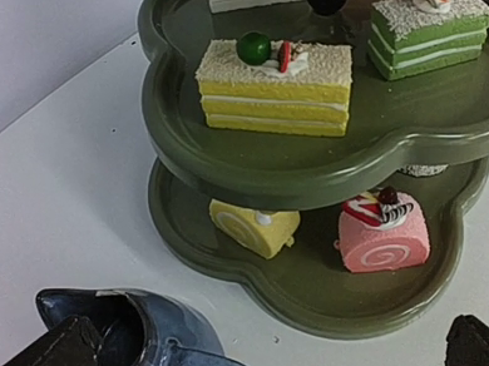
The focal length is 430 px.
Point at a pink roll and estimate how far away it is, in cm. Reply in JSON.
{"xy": [385, 231], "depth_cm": 24.7}
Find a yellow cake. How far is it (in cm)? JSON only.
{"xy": [275, 83], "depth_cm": 17.4}
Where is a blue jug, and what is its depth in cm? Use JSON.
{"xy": [142, 360], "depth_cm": 17.8}
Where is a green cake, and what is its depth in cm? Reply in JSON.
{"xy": [433, 31], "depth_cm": 19.8}
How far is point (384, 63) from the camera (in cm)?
21.3
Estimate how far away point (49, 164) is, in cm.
37.8
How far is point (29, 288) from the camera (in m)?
0.290
